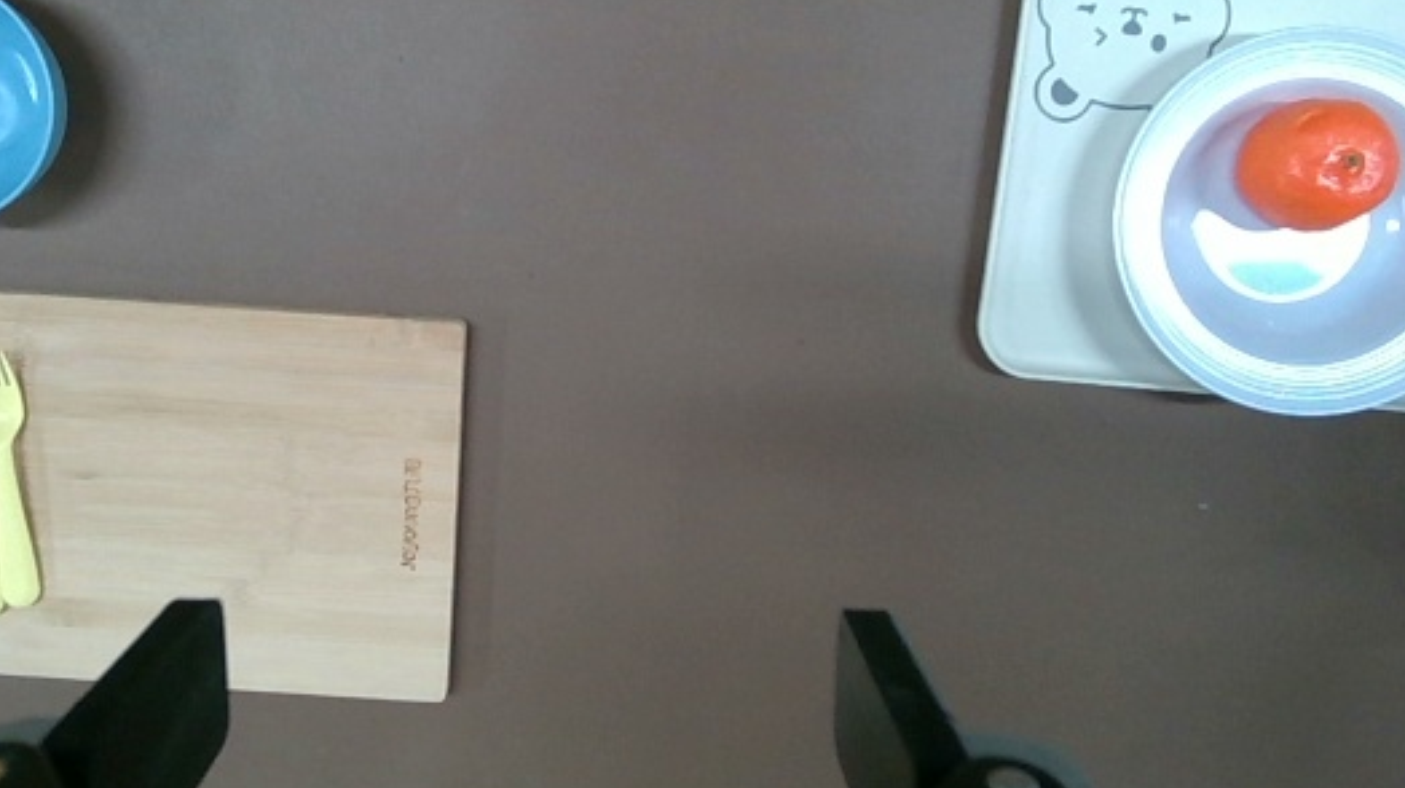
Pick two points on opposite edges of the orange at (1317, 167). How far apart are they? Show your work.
Real size ~ 7.3 cm
Edge pixels: (1317, 97), (1317, 229)
Size in the image = 229 - 97 = 132 px
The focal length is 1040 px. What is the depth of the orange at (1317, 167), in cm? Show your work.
Depth = focal length * real size / size in the image = 1040 * 7.3 / 132 = 57.5 cm
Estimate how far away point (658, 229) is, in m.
0.616
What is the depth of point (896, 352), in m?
0.628
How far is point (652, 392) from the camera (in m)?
0.628
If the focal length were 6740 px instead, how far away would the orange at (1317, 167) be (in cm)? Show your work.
Depth = focal length * real size / size in the image = 6740 * 7.3 / 132 = 372.7 cm
